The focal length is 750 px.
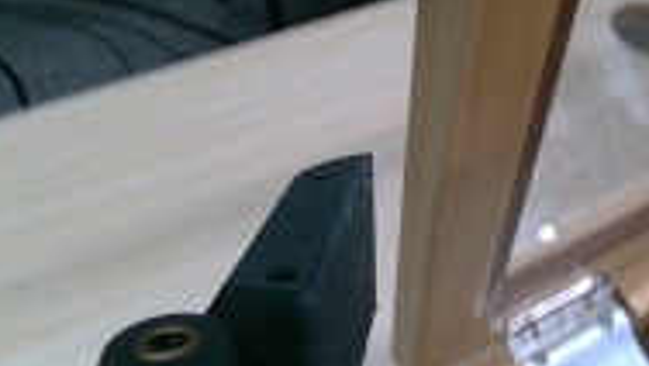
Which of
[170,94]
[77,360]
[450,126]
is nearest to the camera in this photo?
[450,126]

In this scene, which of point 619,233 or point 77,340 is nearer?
point 619,233

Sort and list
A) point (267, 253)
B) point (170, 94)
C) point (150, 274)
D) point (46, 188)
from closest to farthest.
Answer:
point (267, 253)
point (150, 274)
point (46, 188)
point (170, 94)

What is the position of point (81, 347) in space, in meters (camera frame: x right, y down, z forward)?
(-0.084, 0.058, 0.287)

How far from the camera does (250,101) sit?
14.38 inches

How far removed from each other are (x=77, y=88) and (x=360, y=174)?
1264mm

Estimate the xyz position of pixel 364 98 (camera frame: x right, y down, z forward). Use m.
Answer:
(0.020, -0.041, 0.366)

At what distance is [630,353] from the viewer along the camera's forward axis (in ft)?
0.645

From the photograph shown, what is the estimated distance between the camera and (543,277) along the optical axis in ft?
0.643

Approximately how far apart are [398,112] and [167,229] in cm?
11.7

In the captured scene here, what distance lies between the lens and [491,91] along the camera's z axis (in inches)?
5.29

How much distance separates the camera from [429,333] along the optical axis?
0.183 m

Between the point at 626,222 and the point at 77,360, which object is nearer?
the point at 626,222

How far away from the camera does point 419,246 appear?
16.7 centimetres

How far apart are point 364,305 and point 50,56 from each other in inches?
52.70

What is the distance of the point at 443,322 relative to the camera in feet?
0.600

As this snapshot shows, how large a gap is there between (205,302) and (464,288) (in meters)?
0.142

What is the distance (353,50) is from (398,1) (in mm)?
48

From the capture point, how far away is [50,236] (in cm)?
31.9

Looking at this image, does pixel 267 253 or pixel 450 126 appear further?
pixel 450 126

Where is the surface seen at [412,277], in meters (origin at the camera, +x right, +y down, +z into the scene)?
(0.021, 0.022, 0.174)

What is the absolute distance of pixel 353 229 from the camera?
97 mm

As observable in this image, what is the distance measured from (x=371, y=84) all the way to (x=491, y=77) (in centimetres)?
24.2
